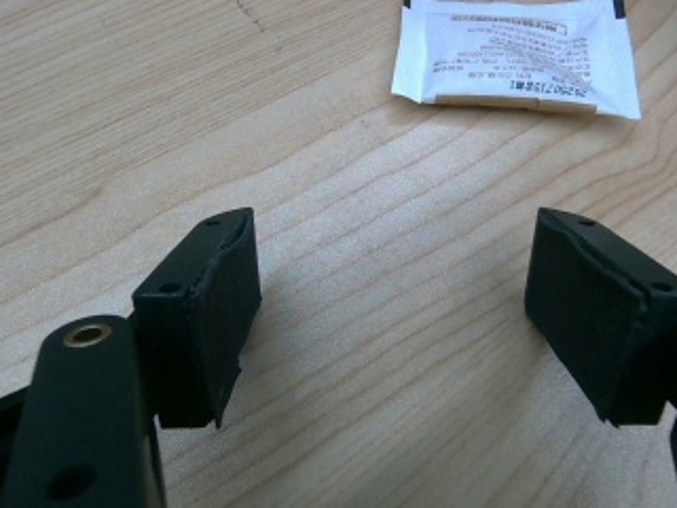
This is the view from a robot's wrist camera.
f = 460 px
Is the packet at (x=513, y=51) in excess of 3 inches from the lens? yes
Which one is more in the foreground, point (x=354, y=30) or point (x=70, y=195)? point (x=70, y=195)
What's the 3D distance point (x=354, y=30) to the packet at (x=513, y=51) (inches)? Just the number. 1.9
